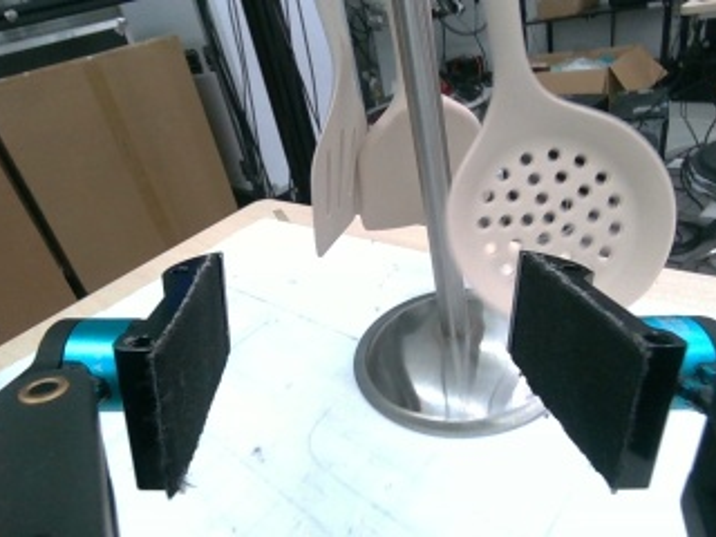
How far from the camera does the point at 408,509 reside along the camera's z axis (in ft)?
0.814

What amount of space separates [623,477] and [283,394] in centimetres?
28.6

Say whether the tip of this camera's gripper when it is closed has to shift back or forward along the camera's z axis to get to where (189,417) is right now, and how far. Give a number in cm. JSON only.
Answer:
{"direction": "back", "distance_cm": 3.3}

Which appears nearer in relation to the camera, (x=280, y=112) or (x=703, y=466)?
(x=703, y=466)

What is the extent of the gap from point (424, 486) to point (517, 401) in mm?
75

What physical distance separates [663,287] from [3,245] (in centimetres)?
188.5

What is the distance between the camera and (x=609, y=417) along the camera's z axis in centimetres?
7.3

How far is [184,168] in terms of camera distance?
1.960 m

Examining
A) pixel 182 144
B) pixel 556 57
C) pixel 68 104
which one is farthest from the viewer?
pixel 556 57

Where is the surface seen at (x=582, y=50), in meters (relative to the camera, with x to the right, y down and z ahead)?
(1.165, -1.137, 2.611)

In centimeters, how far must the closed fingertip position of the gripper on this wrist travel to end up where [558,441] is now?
20.2

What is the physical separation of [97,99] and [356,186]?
172.6 cm

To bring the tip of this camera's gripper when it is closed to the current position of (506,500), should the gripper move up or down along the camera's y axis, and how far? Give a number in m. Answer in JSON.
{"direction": "down", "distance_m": 0.105}

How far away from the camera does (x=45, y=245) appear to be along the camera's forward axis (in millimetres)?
1672

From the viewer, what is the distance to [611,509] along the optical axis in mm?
229

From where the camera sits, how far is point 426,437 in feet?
0.929

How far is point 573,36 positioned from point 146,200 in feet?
8.005

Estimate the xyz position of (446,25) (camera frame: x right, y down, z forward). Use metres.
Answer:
(0.560, -1.557, 3.150)

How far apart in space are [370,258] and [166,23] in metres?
2.008

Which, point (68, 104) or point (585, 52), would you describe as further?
point (585, 52)

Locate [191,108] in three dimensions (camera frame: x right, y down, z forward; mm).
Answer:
(-682, -654, 1932)

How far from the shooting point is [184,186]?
197.8 centimetres

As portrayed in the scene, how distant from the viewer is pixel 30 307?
1674mm

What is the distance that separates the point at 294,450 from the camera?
293 mm

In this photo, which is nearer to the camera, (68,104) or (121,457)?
(121,457)

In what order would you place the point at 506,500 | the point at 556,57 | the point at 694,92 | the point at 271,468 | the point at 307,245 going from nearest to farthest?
1. the point at 506,500
2. the point at 271,468
3. the point at 307,245
4. the point at 694,92
5. the point at 556,57

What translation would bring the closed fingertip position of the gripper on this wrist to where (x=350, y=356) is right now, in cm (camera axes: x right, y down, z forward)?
(-0.6, 5.7, 24.5)
